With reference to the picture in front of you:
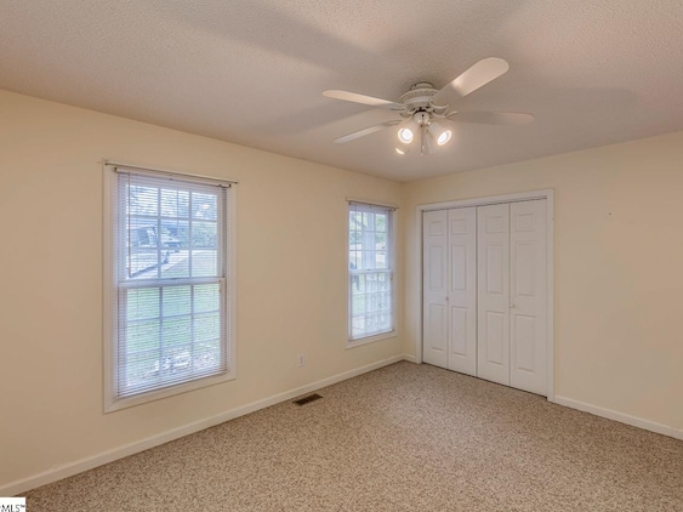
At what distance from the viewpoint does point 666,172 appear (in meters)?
2.65

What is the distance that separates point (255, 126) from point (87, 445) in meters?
2.52

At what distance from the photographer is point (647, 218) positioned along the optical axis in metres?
2.75

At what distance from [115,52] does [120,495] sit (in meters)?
2.46

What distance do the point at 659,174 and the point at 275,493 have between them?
3.69 m

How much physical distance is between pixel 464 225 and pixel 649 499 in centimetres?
283

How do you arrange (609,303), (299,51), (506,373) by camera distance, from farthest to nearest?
(506,373), (609,303), (299,51)

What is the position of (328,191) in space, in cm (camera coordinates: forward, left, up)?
(382, 14, 72)

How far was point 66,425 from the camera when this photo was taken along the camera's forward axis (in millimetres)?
2349

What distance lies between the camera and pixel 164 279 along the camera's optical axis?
8.98 ft

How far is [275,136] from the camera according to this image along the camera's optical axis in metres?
2.89

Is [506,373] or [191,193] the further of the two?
[506,373]

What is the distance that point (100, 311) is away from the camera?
2.47 metres

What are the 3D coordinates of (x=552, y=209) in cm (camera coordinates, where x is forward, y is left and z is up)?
(330, -208, 46)

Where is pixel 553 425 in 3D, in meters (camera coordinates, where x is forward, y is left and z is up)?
(2.83, -1.80, -1.43)

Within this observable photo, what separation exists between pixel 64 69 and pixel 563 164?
12.6 ft

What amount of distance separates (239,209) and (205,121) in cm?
78

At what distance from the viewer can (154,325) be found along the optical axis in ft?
8.85

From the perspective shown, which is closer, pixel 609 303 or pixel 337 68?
pixel 337 68

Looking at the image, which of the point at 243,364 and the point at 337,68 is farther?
the point at 243,364

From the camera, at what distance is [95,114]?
246 cm

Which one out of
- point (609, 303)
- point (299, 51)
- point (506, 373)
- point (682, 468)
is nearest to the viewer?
point (299, 51)

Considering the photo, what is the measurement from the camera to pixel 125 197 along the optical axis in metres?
2.57
